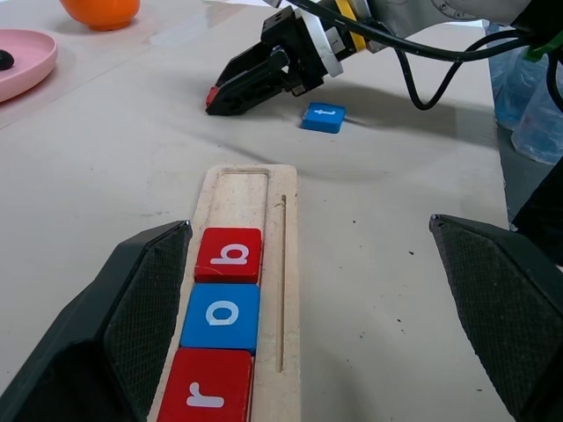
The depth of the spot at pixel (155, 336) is 7 cm.
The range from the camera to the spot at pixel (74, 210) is 21 cm.
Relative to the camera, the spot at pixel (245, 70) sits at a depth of 28 cm.
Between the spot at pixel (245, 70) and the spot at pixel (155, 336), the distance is 25 cm.
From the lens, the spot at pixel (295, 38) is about 26 cm away.
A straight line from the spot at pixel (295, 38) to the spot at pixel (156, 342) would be 25 cm long.
